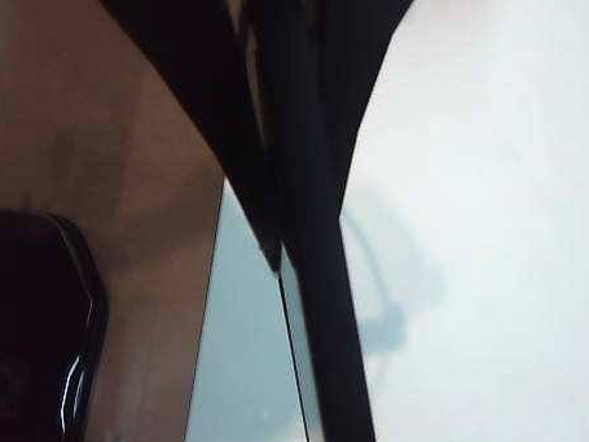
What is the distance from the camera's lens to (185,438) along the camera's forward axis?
289 mm

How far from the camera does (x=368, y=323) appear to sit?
318mm

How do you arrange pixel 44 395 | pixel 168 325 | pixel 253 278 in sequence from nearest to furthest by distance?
pixel 253 278, pixel 44 395, pixel 168 325

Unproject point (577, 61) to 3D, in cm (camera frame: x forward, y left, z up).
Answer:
(39.5, -19.5, 10.9)

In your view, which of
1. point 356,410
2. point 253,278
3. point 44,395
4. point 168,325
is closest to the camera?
point 356,410

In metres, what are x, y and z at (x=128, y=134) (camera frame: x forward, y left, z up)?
(1.130, 0.309, 0.162)

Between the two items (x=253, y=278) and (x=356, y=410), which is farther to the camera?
(x=253, y=278)

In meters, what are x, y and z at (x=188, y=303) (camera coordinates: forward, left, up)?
(1.057, 0.187, -0.147)

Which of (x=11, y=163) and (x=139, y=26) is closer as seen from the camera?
(x=139, y=26)

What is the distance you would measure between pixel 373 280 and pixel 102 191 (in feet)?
2.83

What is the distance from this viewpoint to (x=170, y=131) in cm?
114.2

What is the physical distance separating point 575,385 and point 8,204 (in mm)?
992

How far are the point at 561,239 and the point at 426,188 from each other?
0.293 feet

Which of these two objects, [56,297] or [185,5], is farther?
[56,297]

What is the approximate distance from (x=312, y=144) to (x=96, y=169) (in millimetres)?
1077

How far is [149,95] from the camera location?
116.0cm

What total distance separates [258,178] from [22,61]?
116.1 cm

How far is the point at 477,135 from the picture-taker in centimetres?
36.5

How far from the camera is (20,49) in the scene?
3.769 ft

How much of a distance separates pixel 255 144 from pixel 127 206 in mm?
1001

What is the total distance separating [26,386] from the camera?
2.901 feet

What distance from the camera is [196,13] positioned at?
118mm

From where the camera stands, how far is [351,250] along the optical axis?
0.33 m
